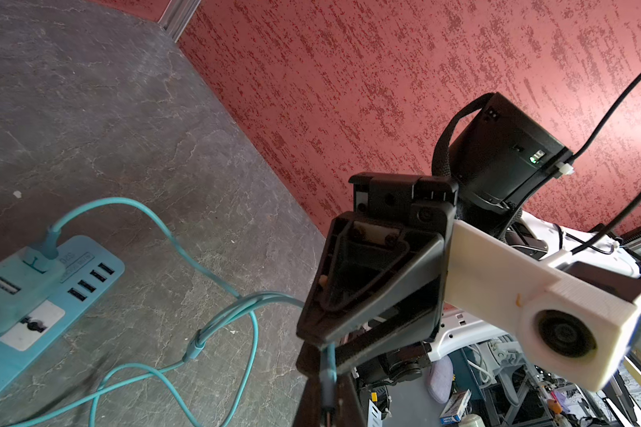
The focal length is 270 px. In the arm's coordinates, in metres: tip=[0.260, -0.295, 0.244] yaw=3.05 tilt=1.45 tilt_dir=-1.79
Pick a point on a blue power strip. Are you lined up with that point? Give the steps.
Blue power strip: at (10, 352)
Where the gripper would land if it went straight down: below the picture
Offset right in the picture ~ -0.093 m
Offset up in the picture ~ 0.054 m
Picture right, in the arm's axes = (cos(yaw), sin(yaw)) = (cos(3.05), sin(3.05)) = (-0.996, 0.091)
Picture up, in the arm's axes = (-sin(yaw), cos(yaw)) = (-0.091, -0.996)
Move = offset right * picture right + offset up * picture up = -0.093 * (-0.996, 0.091) + 0.054 * (-0.091, -0.996) = (0.088, -0.062) m
New position = tip + move = (0.260, -0.295) + (0.088, -0.062) = (0.348, -0.357) m
Length of the move = sqrt(0.088**2 + (-0.062)**2) = 0.108 m
Lined up (within 0.02 m)? 0.108 >= 0.02, so no
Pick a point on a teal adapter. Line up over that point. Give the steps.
Teal adapter: at (12, 287)
Where the gripper would land if it went straight down: below the picture
Offset right in the picture ~ -0.112 m
Offset up in the picture ~ 0.066 m
Picture right, in the arm's axes = (cos(yaw), sin(yaw)) = (cos(3.05), sin(3.05)) = (-0.996, 0.091)
Picture up, in the arm's axes = (-sin(yaw), cos(yaw)) = (-0.091, -0.996)
Move = offset right * picture right + offset up * picture up = -0.112 * (-0.996, 0.091) + 0.066 * (-0.091, -0.996) = (0.106, -0.076) m
New position = tip + move = (0.260, -0.295) + (0.106, -0.076) = (0.366, -0.371) m
Length of the move = sqrt(0.106**2 + (-0.076)**2) = 0.130 m
Lined up before moving (within 0.02 m)? 0.130 >= 0.02, so no
